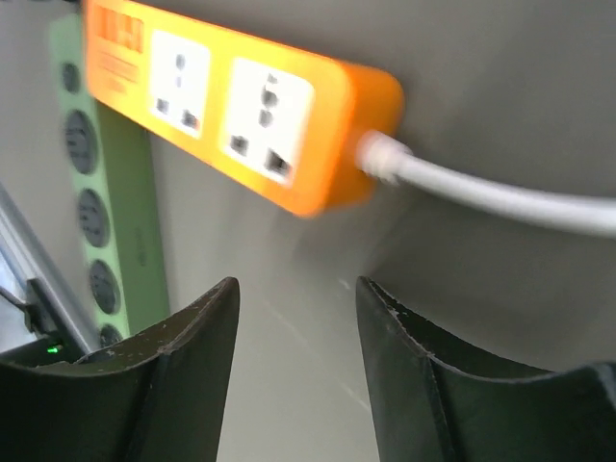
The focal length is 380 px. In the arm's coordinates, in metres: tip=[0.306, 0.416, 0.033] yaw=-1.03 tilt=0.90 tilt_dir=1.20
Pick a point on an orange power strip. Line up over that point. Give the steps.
Orange power strip: pixel (276, 115)
Going straight down, the gripper lands at: (324, 274)
Offset right in the picture ≈ 0.003 m
Offset up in the picture ≈ 0.062 m
Picture right, in the arm's axes = (cos(yaw), sin(yaw)) = (cos(-1.03), sin(-1.03)) = (0.515, -0.857)
Picture up, in the arm's axes = (-sin(yaw), cos(yaw)) = (0.857, 0.515)
Move = offset right * picture right + offset up * picture up = 0.003 * (0.515, -0.857) + 0.062 * (0.857, 0.515) = (0.055, 0.029) m
Target = tip + move = (0.306, 0.416) + (0.055, 0.029) = (0.361, 0.445) m
Length of the move = sqrt(0.055^2 + 0.029^2) = 0.062 m
Lined up to begin with (within 0.02 m)? 0.062 >= 0.02, so no
